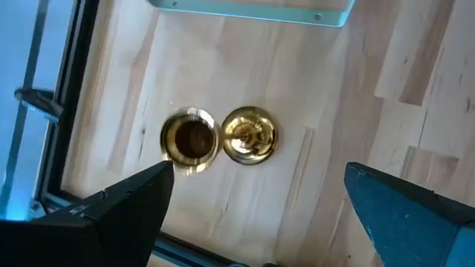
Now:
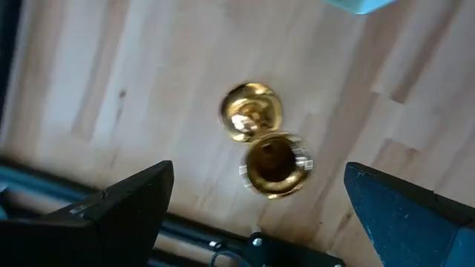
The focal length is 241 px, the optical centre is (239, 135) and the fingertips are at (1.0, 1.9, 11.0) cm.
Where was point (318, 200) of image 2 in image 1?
[338, 227]
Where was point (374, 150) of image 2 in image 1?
[398, 161]
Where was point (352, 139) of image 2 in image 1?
[364, 150]
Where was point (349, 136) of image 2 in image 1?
[360, 147]
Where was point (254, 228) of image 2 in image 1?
[271, 260]
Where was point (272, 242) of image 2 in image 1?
out of view
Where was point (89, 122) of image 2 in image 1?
[120, 159]
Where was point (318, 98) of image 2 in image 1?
[314, 112]
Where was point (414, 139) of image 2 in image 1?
[449, 145]
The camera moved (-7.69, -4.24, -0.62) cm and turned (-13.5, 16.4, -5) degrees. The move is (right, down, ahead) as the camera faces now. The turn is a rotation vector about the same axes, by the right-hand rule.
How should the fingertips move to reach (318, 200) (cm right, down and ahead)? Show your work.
In image 1: (338, 227)
Lens distortion: small
With the camera's turn undone = (338, 227) rotated by (13.5, -16.4, 5) degrees = (256, 167)
Shift in x = 256 − 318 = -62 px
Pixels from centre = 256 − 239 = 17 px
Depth = (focal length × move right − pixels from centre × move ahead) / shift = (241 × (-7.69) − 17 × (-0.62)) / (-62) = (-1853.29 − (-10.54)) / (-62) = -1842.75 / (-62) = 29.7 cm
Right of the camera = (x − centre x) × depth / focal length = (318 − 239) × 29.7 / 241 = 9.7 cm
Down from the camera = (y − centre y) × depth / focal length = (200 − 135) × 29.7 / 241 = 8.0 cm
Offset = (right, down, depth) − fingertips = (9.7, 8.0, 29.7) − (1.0, 1.9, 11.0) = (8.7, 6.1, 18.7) cm
If I closed now, would that point be between the fingertips? no
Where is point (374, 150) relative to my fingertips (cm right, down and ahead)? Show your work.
In image 1: (398, 161)
Lens distortion: small
With the camera's turn undone = (398, 161) rotated by (13.5, -16.4, 5) degrees = (312, 113)
Shift in x = 312 − 374 = -62 px
Pixels from centre = 312 − 239 = 73 px
Depth = (focal length × move right − pixels from centre × move ahead) / shift = (241 × (-7.69) − 73 × (-0.62)) / (-62) = (-1853.29 − (-45.26)) / (-62) = -1808.03 / (-62) = 29.2 cm
Right of the camera ≈ 16.5 cm
Down from the camera ≈ 1.8 cm
Offset = (right, down, depth) − fingertips = (16.5, 1.8, 29.2) − (1.0, 1.9, 11.0) = (15.5, -0.1, 18.2) cm
If I closed now, would that point be between the fingertips? no
